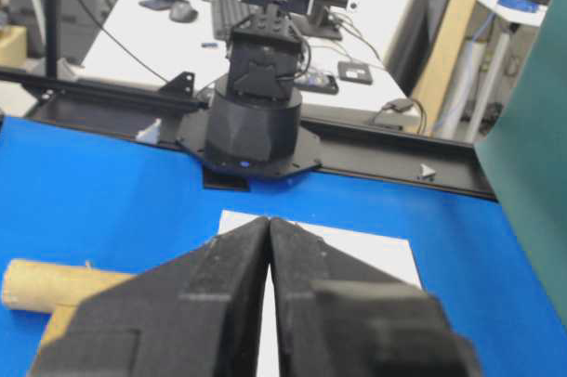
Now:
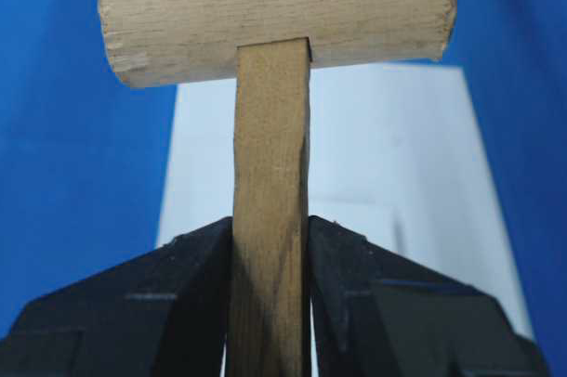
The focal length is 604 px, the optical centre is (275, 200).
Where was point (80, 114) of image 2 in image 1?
[163, 223]
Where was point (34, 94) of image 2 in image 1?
[134, 210]
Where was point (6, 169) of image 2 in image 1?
[114, 247]
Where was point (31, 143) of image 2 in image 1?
[130, 235]
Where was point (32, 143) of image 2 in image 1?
[131, 235]
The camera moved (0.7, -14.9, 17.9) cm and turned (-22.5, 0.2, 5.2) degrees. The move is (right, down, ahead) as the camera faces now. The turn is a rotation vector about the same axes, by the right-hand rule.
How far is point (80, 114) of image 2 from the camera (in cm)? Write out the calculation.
Match in image 1: (163, 223)
Lens distortion: small
Without the rotation = (163, 223) rotated by (22.5, -0.2, -5.2) degrees = (145, -12)
Parallax in y = -12 − 114 = -126 px
Pixels from centre = -12 − 200 = -212 px
Depth = (focal length × move down − pixels from centre × move ahead) / parallax = (604 × (-14.9) − (-212) × 17.9) / (-126) = (-8999.6 − (-3794.8)) / (-126) = -5204.8 / (-126) = 41.3 cm
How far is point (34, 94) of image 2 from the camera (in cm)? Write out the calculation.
Match in image 1: (134, 210)
Lens distortion: small
Without the rotation = (134, 210) rotated by (22.5, -0.2, -5.2) degrees = (112, -24)
Parallax in y = -24 − 94 = -118 px
Pixels from centre = -24 − 200 = -224 px
Depth = (focal length × move down − pixels from centre × move ahead) / parallax = (604 × (-14.9) − (-224) × 17.9) / (-118) = (-8999.6 − (-4009.6)) / (-118) = -4990 / (-118) = 42.3 cm
